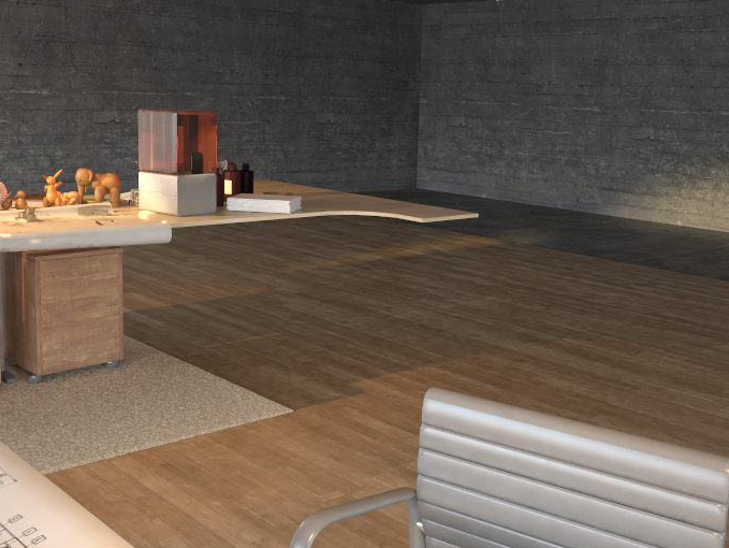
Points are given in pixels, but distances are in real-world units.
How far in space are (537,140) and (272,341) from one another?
764cm

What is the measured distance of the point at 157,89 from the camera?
10.8 m

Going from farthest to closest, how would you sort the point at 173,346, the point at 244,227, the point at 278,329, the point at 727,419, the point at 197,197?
1. the point at 244,227
2. the point at 278,329
3. the point at 173,346
4. the point at 197,197
5. the point at 727,419

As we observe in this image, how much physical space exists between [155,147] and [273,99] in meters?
5.67

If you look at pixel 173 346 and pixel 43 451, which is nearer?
pixel 43 451

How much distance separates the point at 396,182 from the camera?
13.4 m

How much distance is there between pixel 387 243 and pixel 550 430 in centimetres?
688

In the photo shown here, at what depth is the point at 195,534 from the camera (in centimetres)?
288

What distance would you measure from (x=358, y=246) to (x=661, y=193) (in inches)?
171

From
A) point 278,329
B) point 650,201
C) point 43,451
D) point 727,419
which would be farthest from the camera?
point 650,201

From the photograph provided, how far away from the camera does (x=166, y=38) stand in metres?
10.8

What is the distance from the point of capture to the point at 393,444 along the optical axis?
360 cm

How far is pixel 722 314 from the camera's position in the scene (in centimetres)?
582

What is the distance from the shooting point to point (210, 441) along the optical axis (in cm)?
361

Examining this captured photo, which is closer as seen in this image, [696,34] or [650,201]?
[696,34]

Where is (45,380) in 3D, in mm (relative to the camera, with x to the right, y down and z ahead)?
(-1393, 465, 4282)

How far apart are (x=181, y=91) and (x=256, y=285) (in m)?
5.33

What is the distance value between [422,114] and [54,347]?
980cm

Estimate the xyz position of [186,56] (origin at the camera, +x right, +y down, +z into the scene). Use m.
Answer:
(-2.05, -2.51, 11.00)

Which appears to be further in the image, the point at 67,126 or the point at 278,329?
the point at 67,126

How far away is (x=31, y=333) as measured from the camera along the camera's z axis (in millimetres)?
4205

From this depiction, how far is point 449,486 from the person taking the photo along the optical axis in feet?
4.82

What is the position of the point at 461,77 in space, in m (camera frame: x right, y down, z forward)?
(1.32, -2.67, 12.77)
